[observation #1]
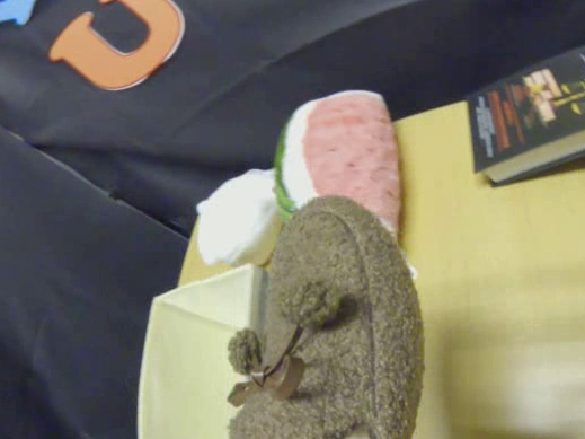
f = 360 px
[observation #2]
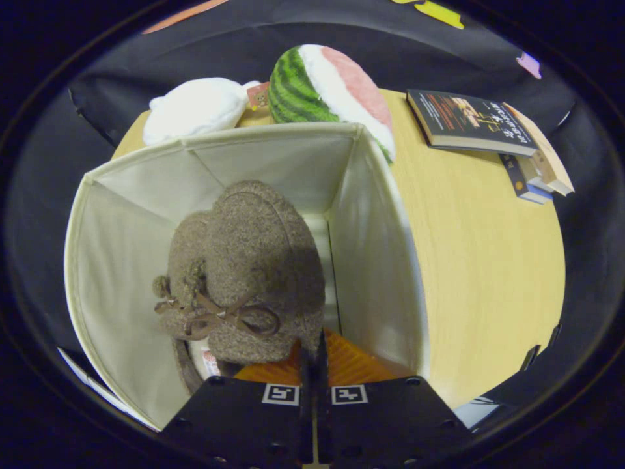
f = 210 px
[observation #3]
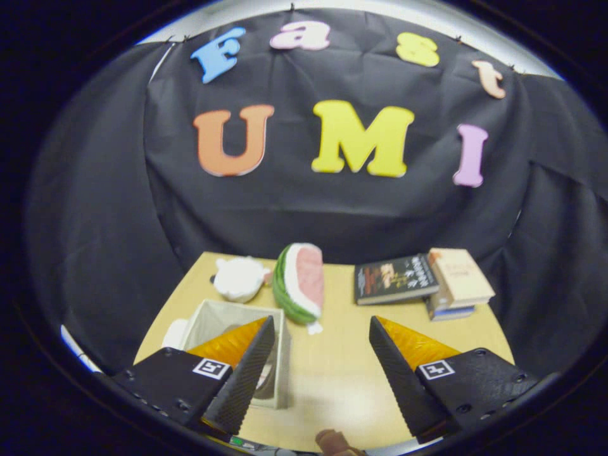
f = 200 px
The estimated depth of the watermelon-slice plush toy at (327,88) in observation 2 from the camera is seven inches.
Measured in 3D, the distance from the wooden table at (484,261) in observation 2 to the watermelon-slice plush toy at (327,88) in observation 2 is fourteen inches.
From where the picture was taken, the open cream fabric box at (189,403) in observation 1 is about fifteen inches away.
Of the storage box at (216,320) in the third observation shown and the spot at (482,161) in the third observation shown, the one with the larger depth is the spot at (482,161) in the third observation shown.
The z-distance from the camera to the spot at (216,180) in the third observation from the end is thirty-eight inches.
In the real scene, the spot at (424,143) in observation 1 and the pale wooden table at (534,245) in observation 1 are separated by ten inches, point to point.
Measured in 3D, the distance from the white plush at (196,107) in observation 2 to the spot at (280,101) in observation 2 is five inches.
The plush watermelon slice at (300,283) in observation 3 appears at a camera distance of twenty-one inches.
